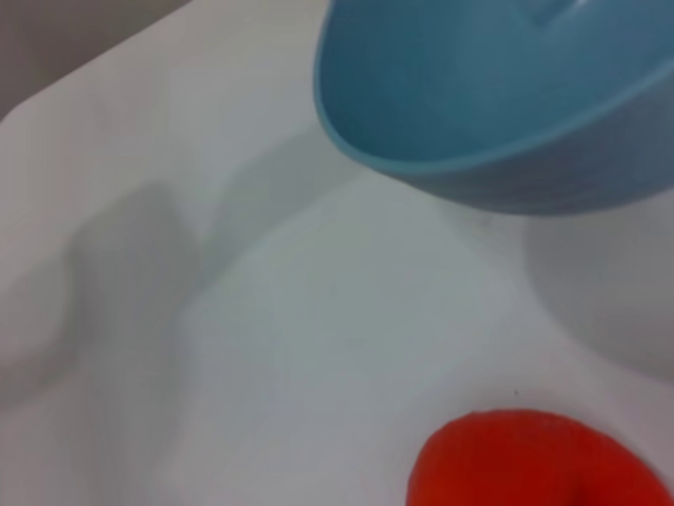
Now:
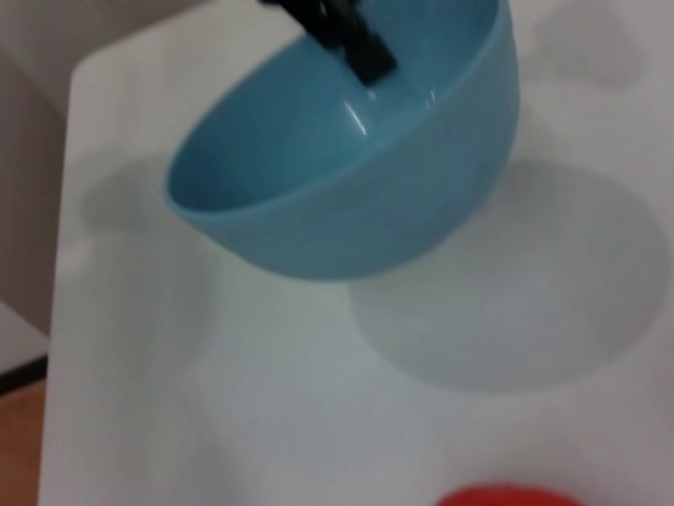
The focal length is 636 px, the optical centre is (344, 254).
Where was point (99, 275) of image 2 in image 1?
[50, 370]
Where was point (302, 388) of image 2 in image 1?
[310, 482]
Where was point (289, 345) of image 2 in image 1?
[285, 428]
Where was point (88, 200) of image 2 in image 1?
[32, 283]
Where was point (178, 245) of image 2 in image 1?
[139, 321]
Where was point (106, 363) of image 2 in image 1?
[68, 478]
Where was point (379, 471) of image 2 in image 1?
out of view
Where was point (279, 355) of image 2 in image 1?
[276, 443]
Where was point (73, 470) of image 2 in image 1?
out of view
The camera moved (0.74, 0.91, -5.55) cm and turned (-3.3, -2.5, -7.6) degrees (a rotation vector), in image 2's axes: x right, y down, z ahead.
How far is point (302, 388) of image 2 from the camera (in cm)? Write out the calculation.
Same point in image 1: (310, 482)
Lens distortion: small
Without the rotation = (310, 482) rotated by (3.3, 2.5, 7.6) degrees = (311, 437)
Disparity in y = 437 − 388 = 49 px
Pixels from centre = 437 − 254 = 183 px
Depth = (focal length × move down − pixels from centre × move ahead) ÷ disparity = (636 × 0.91 − 183 × (-5.55)) ÷ 49 = (578.76 − (-1015.65)) ÷ 49 = 1594.41 ÷ 49 = 32.5 cm
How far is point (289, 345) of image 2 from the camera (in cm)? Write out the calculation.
Same point in image 1: (285, 428)
Lens distortion: small
Without the rotation = (285, 428) rotated by (3.3, 2.5, 7.6) degrees = (294, 381)
Disparity in y = 381 − 345 = 36 px
Pixels from centre = 381 − 254 = 127 px
Depth = (focal length × move down − pixels from centre × move ahead) ÷ disparity = (636 × 0.91 − 127 × (-5.55)) ÷ 36 = (578.76 − (-704.85)) ÷ 36 = 1283.61 ÷ 36 = 35.7 cm
